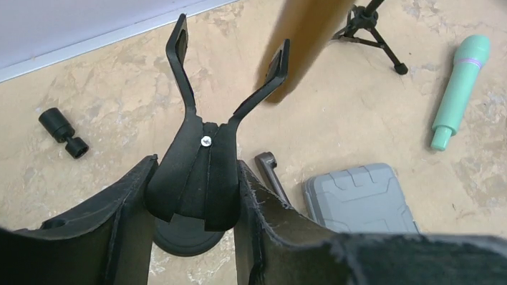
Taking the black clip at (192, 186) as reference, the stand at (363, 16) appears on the right side in the photo.
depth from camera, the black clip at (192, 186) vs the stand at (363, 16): closer
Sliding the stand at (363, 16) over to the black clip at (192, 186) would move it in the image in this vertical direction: down.
